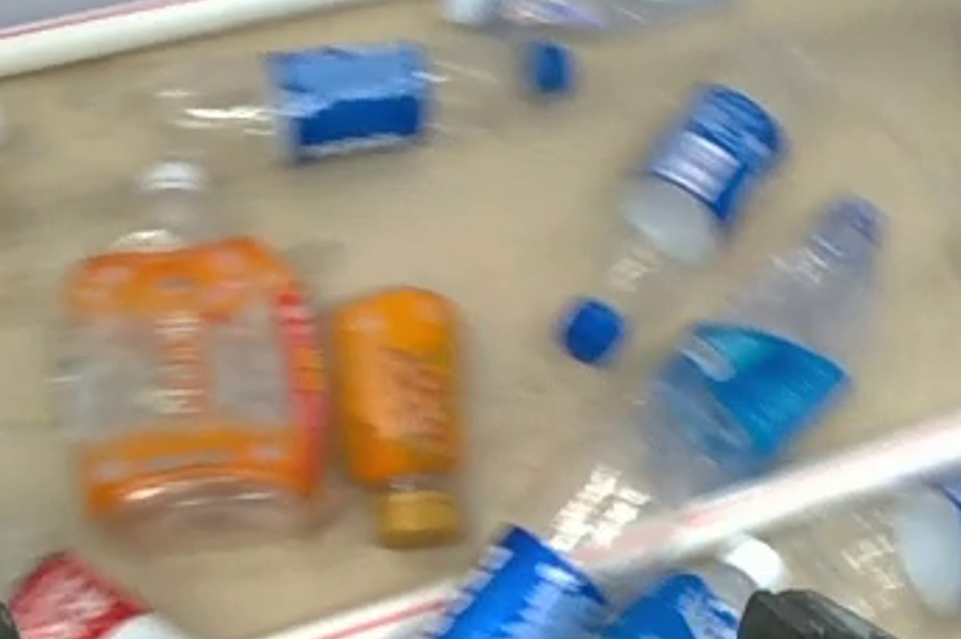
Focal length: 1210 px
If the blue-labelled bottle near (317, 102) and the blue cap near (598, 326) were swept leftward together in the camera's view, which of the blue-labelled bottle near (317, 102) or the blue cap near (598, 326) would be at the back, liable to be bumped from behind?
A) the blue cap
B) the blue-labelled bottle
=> A) the blue cap
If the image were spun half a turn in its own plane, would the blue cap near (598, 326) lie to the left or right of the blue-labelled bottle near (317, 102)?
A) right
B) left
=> B) left
